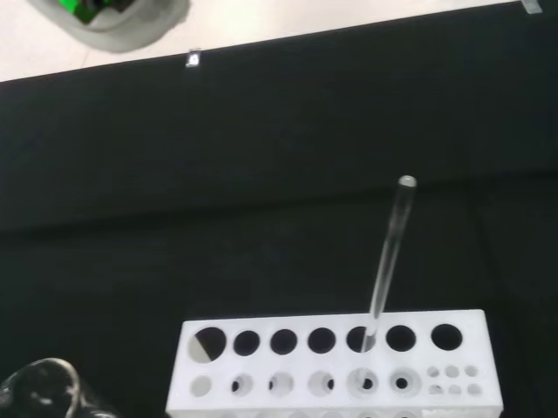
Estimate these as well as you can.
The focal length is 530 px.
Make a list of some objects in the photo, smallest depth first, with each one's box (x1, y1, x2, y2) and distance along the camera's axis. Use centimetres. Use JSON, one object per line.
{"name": "glass stirring rod", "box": [361, 176, 417, 353], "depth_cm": 26.4}
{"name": "white test tube rack", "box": [167, 310, 503, 418], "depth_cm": 36.5}

